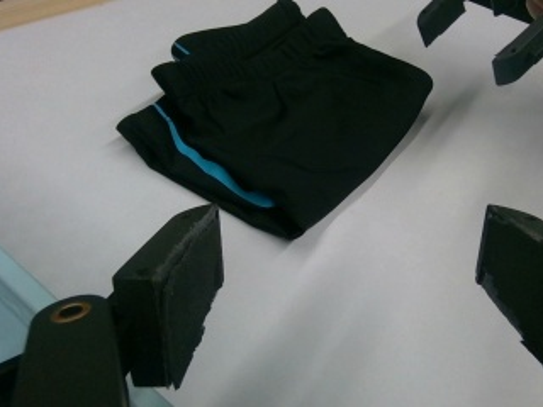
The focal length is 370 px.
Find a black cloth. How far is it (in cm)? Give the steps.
Position in the image: (297, 114)
Endpoints: (188, 56), (371, 173)
Apparent span = sqrt((371 - 188)**2 + (173 - 56)**2) = 217 px
Real span ~ 16.2 cm
Depth = focal length * real span / apparent span = 370 * 16.2 / 217 = 27.6 cm
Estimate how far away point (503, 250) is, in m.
0.089
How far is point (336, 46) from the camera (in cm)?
32.1
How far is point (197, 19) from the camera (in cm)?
37.9
